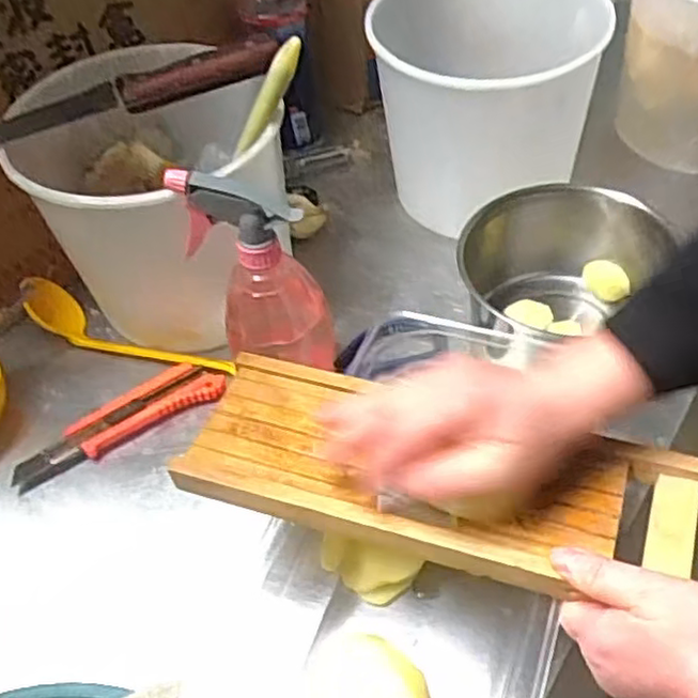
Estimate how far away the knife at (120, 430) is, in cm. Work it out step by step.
Opposite edges: (11, 483), (229, 373)
Physical size across the line of sight ≈ 19.9 cm
Apparent size = √((229 - 11)² + (483 - 373)²) = 244 px
Focal length ≈ 730 px
Depth = focal length × physical size / apparent size = 730 × 19.9 / 244 = 59.5 cm
